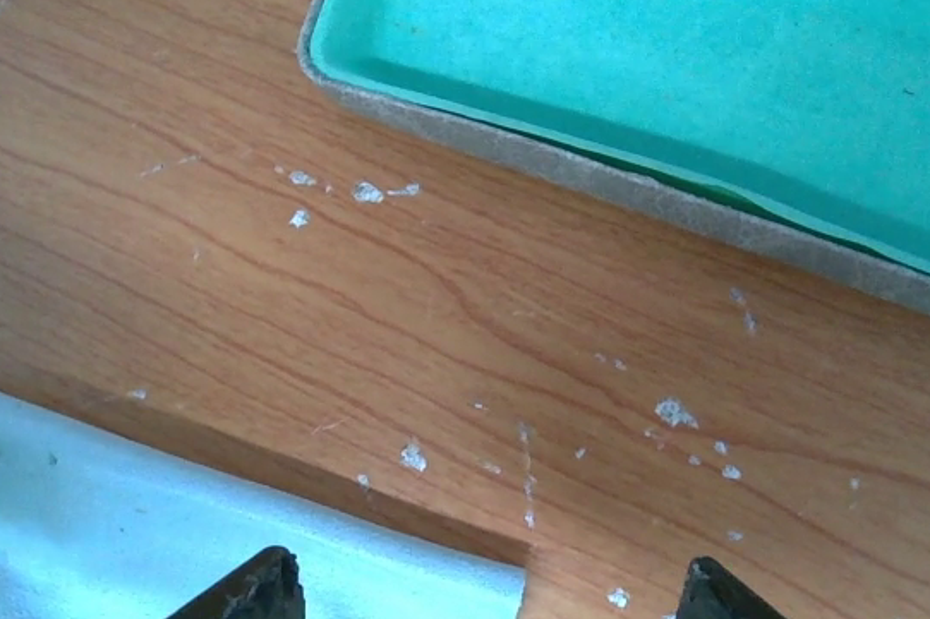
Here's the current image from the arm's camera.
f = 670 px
Which way should the end effector shift to line up with the green tray at (843, 84), left or right?
Should be right.
Please estimate how far the green tray at (843, 84) lies ahead of the gripper tips along its pointing axis.
3.1in or so.
